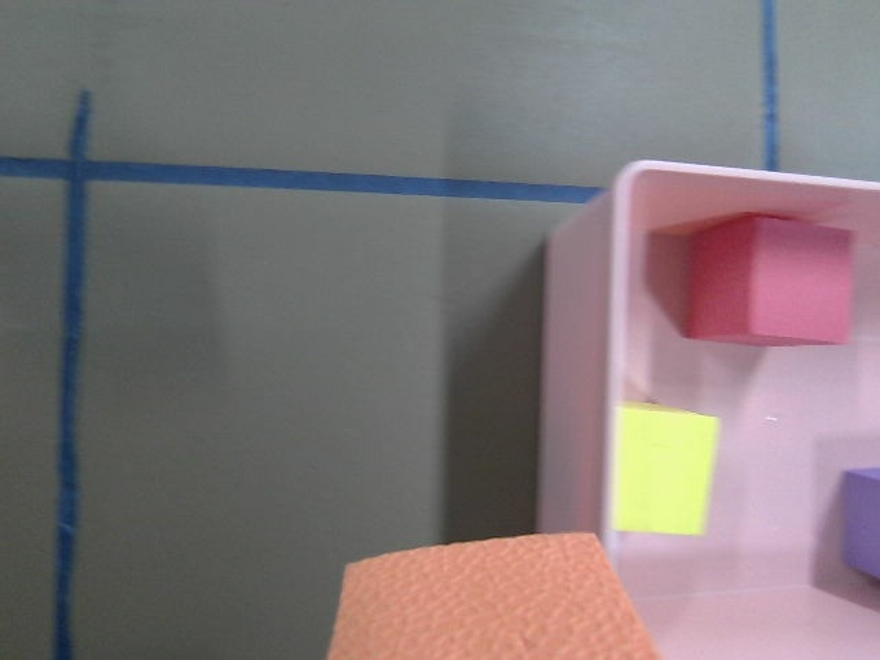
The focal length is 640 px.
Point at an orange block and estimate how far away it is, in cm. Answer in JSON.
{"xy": [536, 597], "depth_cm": 13.3}
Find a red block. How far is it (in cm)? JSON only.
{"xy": [772, 278], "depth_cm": 33.6}
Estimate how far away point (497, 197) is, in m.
0.369
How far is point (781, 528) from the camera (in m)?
0.405
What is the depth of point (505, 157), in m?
0.370
